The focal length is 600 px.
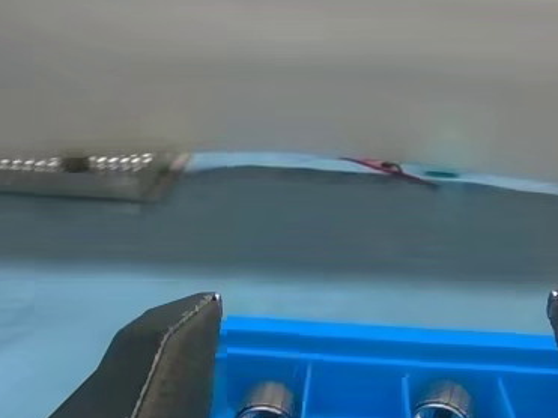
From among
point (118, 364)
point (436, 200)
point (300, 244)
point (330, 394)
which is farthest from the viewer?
point (436, 200)

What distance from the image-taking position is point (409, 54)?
652mm

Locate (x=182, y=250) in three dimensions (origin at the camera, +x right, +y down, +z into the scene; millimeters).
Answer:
(-83, 37, 533)

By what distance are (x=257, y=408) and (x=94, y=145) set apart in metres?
0.49

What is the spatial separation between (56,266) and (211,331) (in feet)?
1.45

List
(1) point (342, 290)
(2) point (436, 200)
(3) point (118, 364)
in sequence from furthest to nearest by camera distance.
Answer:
(2) point (436, 200), (1) point (342, 290), (3) point (118, 364)

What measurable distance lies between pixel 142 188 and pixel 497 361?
45.4 centimetres

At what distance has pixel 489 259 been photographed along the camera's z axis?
1.711 feet

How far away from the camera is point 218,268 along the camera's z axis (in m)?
0.50

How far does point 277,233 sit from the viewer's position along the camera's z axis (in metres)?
0.57

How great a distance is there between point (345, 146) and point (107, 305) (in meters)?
0.38

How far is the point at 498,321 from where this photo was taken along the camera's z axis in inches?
16.66

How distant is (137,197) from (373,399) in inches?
16.21

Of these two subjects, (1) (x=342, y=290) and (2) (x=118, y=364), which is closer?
(2) (x=118, y=364)

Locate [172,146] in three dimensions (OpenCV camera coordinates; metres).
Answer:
(-0.122, -0.071, 0.714)

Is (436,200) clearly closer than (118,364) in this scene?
No

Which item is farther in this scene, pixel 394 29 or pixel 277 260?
pixel 394 29

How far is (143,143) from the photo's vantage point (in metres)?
0.71

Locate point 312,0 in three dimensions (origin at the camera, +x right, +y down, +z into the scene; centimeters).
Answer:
(3.6, -21.6, 63.9)

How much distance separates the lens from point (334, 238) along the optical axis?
1.841 feet

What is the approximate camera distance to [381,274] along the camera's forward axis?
1.611 feet

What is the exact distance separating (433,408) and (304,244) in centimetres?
28.0

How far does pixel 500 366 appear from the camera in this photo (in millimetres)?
295
